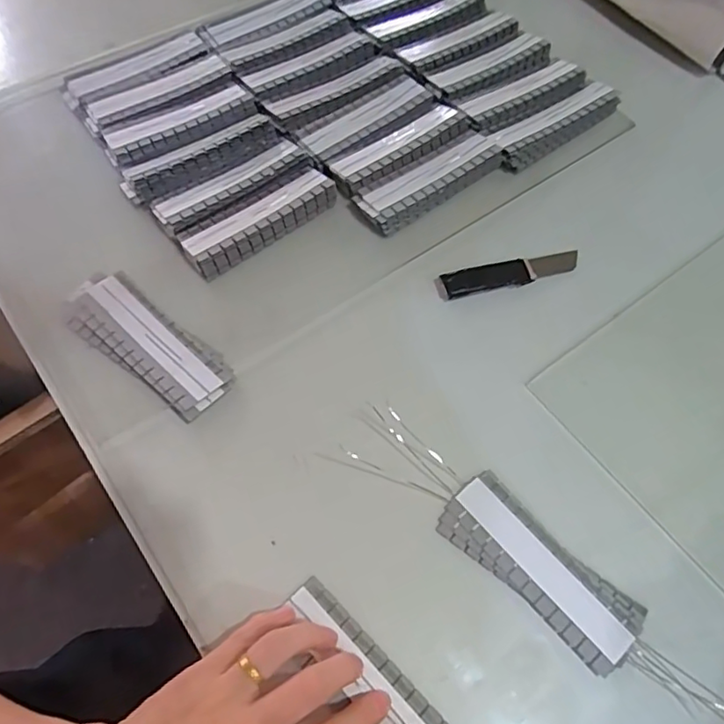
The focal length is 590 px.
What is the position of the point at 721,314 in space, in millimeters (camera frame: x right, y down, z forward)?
(275, -37, 452)

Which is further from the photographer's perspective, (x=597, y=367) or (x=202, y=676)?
(x=597, y=367)

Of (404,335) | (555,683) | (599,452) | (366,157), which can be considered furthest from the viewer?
(366,157)

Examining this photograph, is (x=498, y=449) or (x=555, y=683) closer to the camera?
(x=555, y=683)

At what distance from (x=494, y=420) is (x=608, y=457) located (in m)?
0.08

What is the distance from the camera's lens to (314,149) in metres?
0.50

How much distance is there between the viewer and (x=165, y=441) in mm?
397

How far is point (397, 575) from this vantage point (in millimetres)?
362

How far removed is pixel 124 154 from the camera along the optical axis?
496 millimetres

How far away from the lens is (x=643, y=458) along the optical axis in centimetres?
39.3

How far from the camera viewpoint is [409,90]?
0.54 m

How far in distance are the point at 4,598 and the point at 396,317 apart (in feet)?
3.53

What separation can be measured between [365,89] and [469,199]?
148 mm

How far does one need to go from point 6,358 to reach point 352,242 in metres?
0.44

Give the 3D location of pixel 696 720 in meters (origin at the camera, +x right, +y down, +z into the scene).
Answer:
(0.183, 0.196, 0.324)

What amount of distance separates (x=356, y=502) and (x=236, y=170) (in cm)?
28.7

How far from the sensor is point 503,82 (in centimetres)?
55.7

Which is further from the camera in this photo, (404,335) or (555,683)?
(404,335)

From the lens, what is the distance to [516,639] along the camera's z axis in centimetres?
34.3

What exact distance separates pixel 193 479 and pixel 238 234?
185 mm

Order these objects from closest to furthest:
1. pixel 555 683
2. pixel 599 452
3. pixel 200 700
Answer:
1. pixel 200 700
2. pixel 555 683
3. pixel 599 452

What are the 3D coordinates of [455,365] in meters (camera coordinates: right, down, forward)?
(0.067, 0.002, 0.425)

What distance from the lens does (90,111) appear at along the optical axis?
1.682 feet
